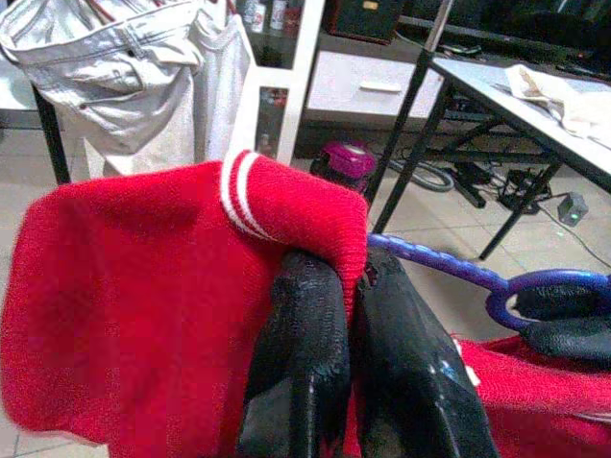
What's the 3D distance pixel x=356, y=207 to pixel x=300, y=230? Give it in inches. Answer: Roughly 0.5 in.
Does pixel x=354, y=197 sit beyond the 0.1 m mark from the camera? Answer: No.
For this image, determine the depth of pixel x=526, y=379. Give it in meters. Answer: Roughly 0.109 m.
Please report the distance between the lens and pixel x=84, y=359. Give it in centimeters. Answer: Roughly 13.0 cm.
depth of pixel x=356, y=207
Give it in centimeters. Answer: Roughly 7.7 cm.
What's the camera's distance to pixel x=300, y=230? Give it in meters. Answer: Roughly 0.077 m.
